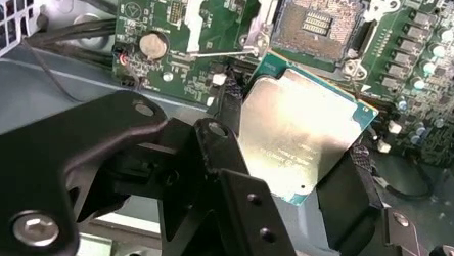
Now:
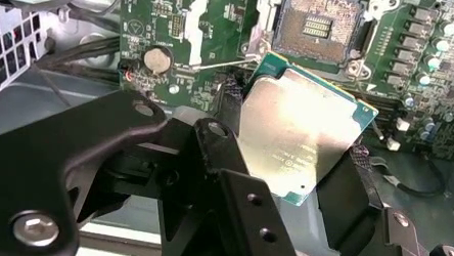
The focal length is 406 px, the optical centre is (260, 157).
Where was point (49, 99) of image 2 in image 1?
[39, 78]
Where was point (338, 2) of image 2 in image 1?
[340, 0]
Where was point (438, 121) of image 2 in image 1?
[428, 126]
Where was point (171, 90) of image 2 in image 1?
[165, 78]
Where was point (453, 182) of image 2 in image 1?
[440, 187]
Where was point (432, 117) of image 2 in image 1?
[423, 121]
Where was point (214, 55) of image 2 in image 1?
[211, 45]
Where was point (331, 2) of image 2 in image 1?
[333, 0]
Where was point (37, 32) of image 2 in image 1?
[30, 7]
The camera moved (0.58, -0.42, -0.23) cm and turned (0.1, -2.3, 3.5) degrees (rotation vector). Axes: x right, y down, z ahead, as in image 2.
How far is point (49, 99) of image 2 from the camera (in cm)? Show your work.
Same point in image 1: (39, 78)
Lens distortion: small
Corrected for the turn = (39, 78) rotated by (-0.1, 2.3, -3.5) degrees = (55, 93)
Shift in x = 55 - 49 = 6 px, too small to triangulate
Depth by eye ~ 31.5 cm
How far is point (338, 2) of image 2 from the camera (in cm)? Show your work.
Same point in image 1: (340, 0)
Lens distortion: small
Corrected for the turn = (340, 0) rotated by (-0.1, 2.3, -3.5) degrees = (347, -6)
Shift in x = 347 - 338 = 9 px, too small to triangulate
Depth by eye ~ 28.4 cm
